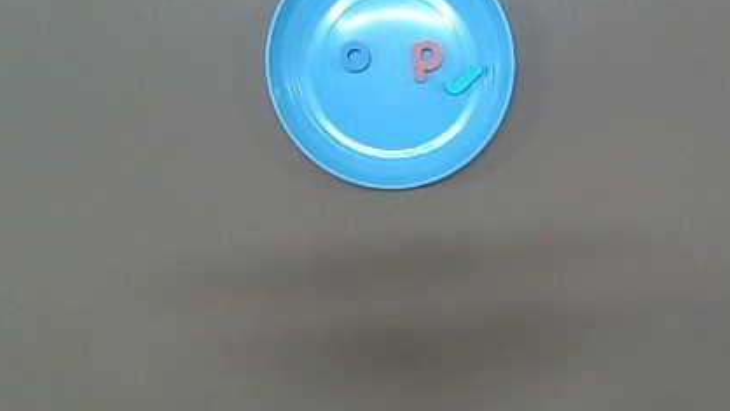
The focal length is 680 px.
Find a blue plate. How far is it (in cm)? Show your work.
Location: (390, 39)
Endpoints: (266, 62), (514, 62)
Size in pixels = 514 - 266 = 248 px
True size ≈ 19.8 cm
Distance from the camera = focal length * true size / size in pixels = 680 * 19.8 / 248 = 54.3 cm
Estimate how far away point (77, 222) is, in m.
0.581
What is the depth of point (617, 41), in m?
0.566
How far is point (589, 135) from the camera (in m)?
0.580
